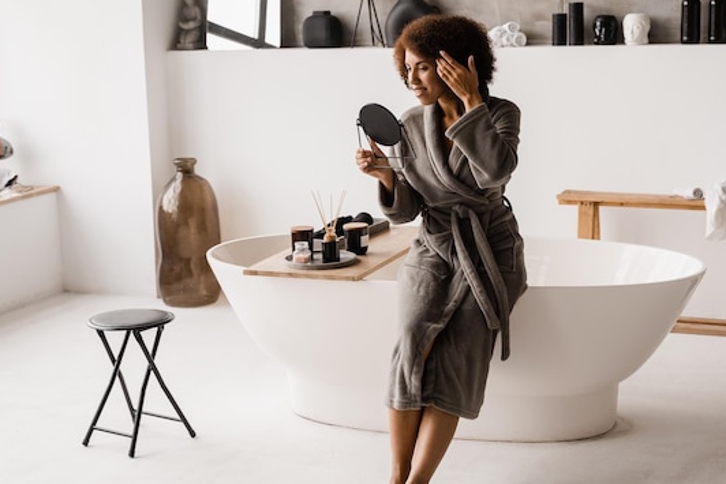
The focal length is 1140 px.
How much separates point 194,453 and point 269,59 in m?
2.59

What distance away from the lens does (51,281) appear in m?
5.98

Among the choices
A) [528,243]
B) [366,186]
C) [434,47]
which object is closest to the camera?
[434,47]

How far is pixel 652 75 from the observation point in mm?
5107

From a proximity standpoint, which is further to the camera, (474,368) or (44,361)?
(44,361)

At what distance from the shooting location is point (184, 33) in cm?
591

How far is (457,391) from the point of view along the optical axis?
3.19 metres

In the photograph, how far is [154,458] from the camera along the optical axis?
3.63m

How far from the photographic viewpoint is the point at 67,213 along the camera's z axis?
6000 millimetres

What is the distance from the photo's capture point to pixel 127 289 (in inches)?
235

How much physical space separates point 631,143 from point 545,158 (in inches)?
15.7

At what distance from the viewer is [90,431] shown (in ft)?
12.4

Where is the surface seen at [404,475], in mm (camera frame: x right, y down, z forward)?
(118, 661, 3227)

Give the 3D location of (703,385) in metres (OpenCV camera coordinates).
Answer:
(1.29, 0.54, 4.30)

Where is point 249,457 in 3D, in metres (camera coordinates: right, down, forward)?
(-0.36, 0.69, 3.63)

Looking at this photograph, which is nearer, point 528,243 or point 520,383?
point 520,383

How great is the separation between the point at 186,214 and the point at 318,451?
2.21 m

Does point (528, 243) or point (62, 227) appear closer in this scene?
point (528, 243)

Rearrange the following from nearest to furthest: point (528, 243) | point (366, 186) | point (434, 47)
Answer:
1. point (434, 47)
2. point (528, 243)
3. point (366, 186)

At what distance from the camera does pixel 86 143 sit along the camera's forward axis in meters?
5.86

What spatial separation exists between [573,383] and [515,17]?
240 centimetres

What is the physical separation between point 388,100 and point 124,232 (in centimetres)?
154

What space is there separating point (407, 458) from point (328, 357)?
615 mm
